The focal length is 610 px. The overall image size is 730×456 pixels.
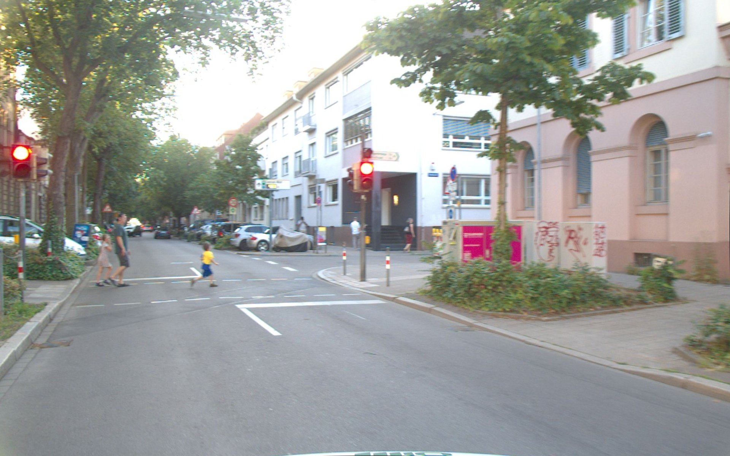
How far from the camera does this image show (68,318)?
35.7 ft

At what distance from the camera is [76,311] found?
11685mm

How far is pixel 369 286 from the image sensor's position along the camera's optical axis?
1577cm

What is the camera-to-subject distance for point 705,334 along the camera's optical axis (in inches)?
288

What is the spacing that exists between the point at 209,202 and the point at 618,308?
139ft

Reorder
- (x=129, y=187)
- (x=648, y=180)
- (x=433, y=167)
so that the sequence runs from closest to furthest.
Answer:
(x=648, y=180) < (x=433, y=167) < (x=129, y=187)

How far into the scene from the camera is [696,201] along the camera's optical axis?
14272 millimetres

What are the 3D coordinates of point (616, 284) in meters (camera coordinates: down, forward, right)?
(1.24, 13.25, 5.30)

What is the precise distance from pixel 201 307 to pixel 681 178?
11.4 metres

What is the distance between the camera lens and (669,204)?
50.0 feet

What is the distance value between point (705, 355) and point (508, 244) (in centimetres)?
522

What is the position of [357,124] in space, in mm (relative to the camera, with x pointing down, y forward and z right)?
(-5481, 35332, -762)

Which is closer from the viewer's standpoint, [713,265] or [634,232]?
[713,265]

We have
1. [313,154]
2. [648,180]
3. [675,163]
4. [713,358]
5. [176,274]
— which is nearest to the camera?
[713,358]

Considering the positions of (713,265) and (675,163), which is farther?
(675,163)

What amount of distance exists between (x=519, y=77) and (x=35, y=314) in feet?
30.3

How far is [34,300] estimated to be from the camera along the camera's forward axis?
41.6 ft

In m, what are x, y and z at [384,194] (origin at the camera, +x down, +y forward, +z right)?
(-1.75, 38.04, 0.87)

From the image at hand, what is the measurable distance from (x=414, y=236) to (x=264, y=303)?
1972 centimetres

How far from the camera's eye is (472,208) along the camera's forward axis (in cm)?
3447

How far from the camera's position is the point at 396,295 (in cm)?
1351

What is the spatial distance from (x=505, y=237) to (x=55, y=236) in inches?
511
